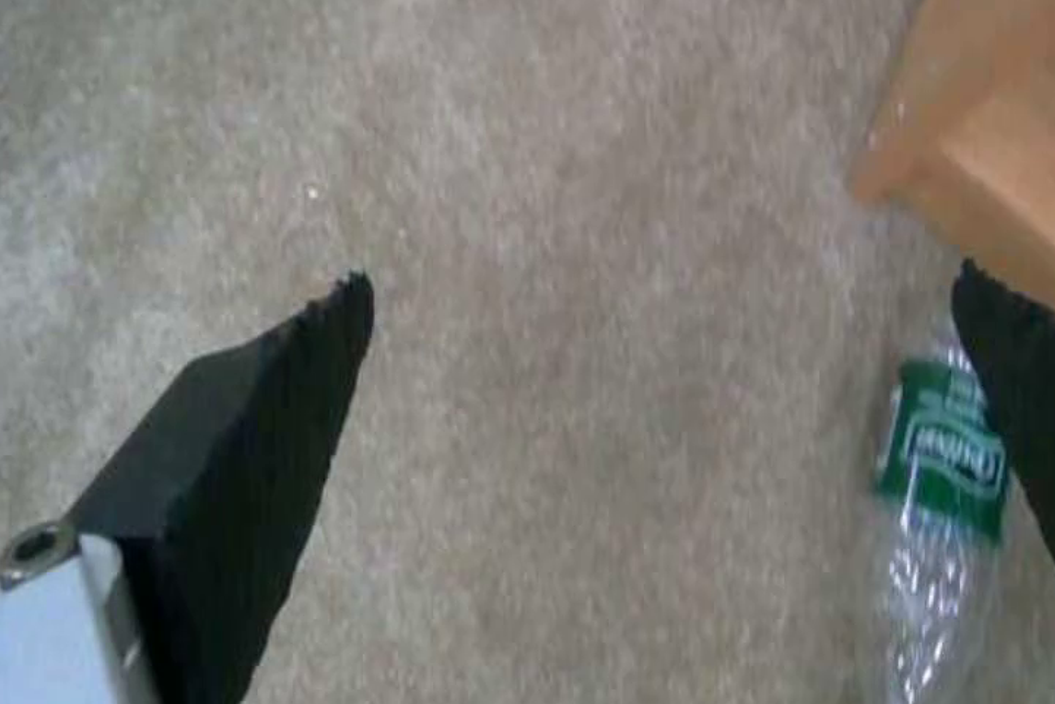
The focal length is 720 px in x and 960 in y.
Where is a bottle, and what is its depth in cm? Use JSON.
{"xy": [943, 466], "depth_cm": 33.9}
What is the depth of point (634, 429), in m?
0.379
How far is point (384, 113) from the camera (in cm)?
39.0
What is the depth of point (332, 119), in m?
0.387
